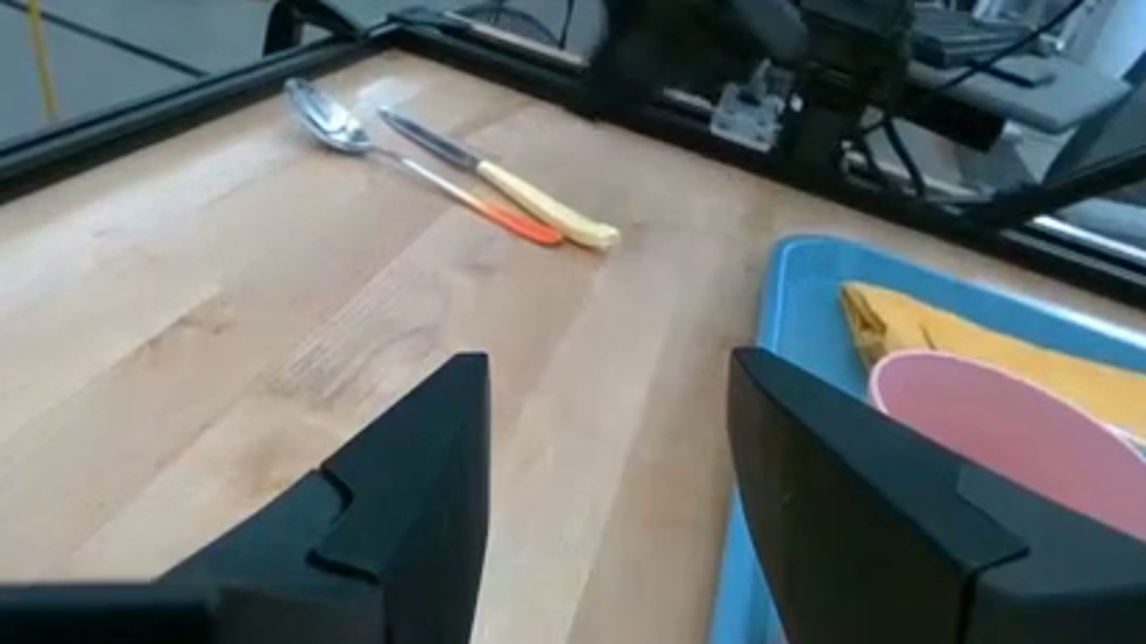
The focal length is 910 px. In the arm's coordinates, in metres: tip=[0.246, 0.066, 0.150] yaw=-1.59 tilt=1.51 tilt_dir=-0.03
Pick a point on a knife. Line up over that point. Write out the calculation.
Knife: pixel (595, 235)
Spot straight below the gripper: below the image
Error right in the image ~ 0.072 m
Error up in the image ~ 0.392 m
Image right, in the arm's axes = (cos(yaw), sin(yaw)) = (cos(-1.59), sin(-1.59)) = (-0.019, -1.000)
Image up, in the arm's axes = (-sin(yaw), cos(yaw)) = (1.000, -0.019)
Move = error right * image right + error up * image up = 0.072 * (-0.019, -1.000) + 0.392 * (1.000, -0.019) = (0.391, -0.079) m
Target = tip + move = (0.246, 0.066) + (0.391, -0.079) = (0.637, -0.013) m
Distance to move = sqrt(0.391**2 + (-0.079)**2) = 0.399 m
Already lined up (within 0.02 m)? 0.399 >= 0.02, so no
